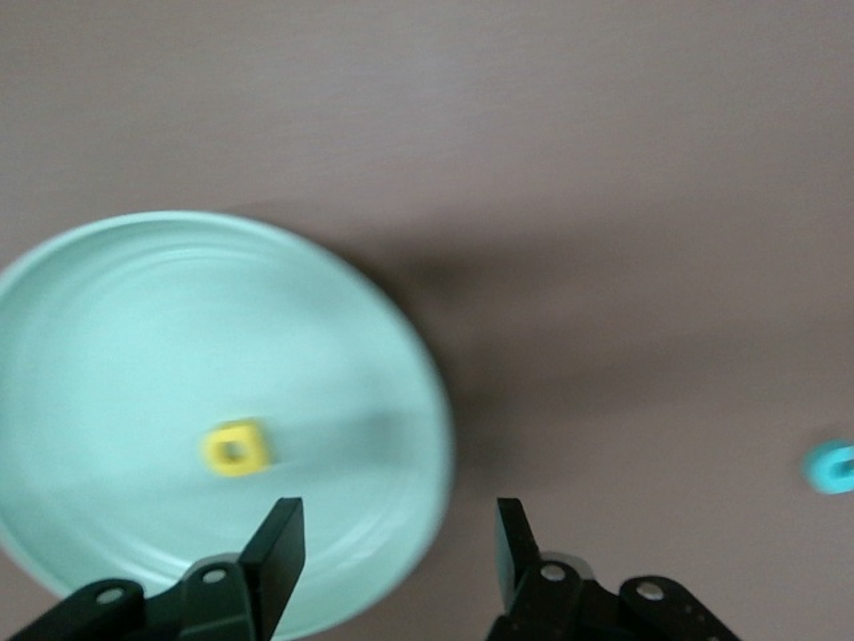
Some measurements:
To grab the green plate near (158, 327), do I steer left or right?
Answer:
left
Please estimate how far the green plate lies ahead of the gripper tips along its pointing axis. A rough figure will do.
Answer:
6 cm
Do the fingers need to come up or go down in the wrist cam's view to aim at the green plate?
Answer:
up
